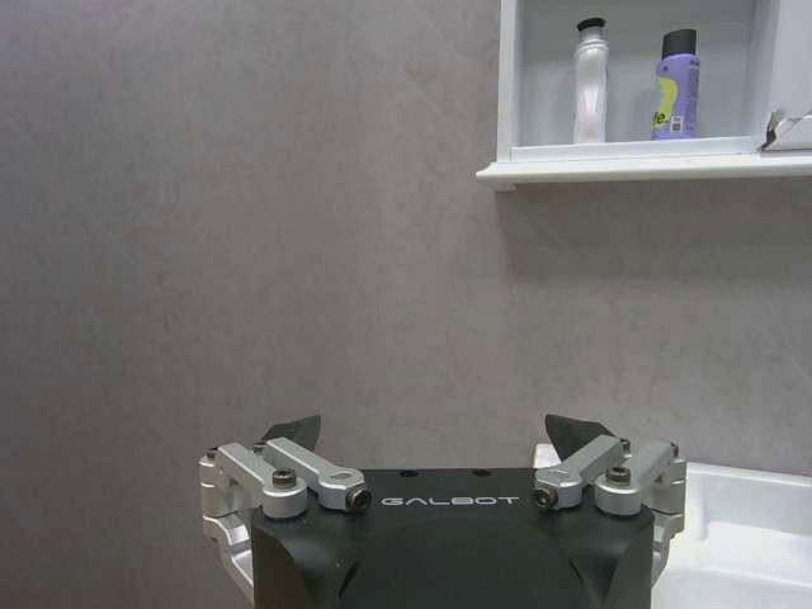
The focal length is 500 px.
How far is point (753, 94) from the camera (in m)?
0.554
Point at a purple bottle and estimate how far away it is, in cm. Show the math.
Location: (678, 70)
Endpoints: (673, 138), (680, 29)
Size in the image = √((680 - 673)² + (138 - 29)²) = 109 px
True size ≈ 11.9 cm
Distance = focal length × true size / size in the image = 500 × 11.9 / 109 = 54.6 cm
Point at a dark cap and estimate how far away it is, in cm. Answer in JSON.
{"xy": [680, 41], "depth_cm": 54.5}
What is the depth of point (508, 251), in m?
0.714
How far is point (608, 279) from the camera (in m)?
0.674
